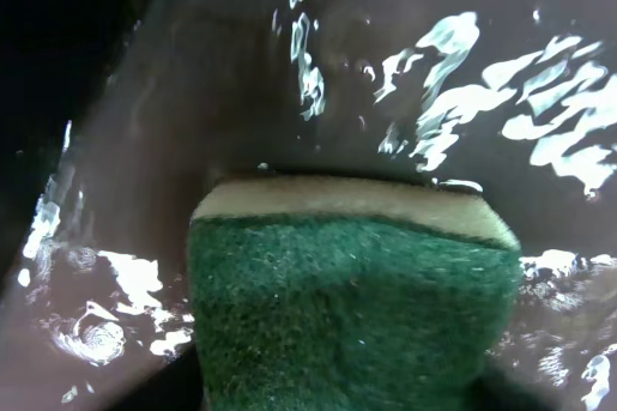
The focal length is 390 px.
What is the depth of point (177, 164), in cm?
8.5
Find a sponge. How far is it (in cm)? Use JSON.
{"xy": [356, 273], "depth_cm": 6.9}
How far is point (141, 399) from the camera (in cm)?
6.2
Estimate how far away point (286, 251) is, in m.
0.069
